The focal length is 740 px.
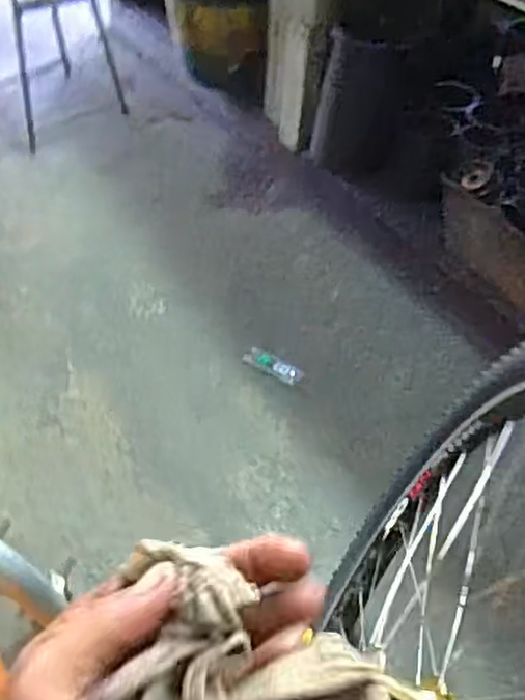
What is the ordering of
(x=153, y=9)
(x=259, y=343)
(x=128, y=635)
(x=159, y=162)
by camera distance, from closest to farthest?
(x=128, y=635) < (x=259, y=343) < (x=159, y=162) < (x=153, y=9)

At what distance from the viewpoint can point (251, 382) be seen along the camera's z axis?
122.6 centimetres

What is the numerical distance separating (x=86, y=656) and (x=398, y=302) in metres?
1.159

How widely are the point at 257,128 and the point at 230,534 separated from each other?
3.349 feet

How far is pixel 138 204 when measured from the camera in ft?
5.107

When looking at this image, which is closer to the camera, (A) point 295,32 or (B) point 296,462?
(B) point 296,462

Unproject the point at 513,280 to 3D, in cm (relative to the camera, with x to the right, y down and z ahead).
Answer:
(40.0, -10.9, 119.5)

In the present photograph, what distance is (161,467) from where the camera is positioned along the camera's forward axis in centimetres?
108.5

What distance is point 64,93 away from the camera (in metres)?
1.783

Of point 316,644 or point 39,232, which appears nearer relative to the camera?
point 316,644

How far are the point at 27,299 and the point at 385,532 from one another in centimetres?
81.3

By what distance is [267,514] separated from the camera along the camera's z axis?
104.6cm

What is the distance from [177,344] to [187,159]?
0.573 meters

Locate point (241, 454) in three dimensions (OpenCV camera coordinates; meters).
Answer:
(-0.032, 0.160, 1.115)

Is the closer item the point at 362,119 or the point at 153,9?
the point at 362,119

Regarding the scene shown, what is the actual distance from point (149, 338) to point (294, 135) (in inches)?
21.93

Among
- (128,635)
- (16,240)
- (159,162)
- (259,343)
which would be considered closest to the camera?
(128,635)

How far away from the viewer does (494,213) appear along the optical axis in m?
1.184

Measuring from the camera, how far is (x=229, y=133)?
1.716 meters

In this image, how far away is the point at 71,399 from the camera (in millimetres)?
1187

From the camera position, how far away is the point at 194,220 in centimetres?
152.5

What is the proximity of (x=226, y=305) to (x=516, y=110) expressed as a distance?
66.6 centimetres

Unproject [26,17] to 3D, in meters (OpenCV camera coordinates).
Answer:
(-0.516, -0.724, 1.686)
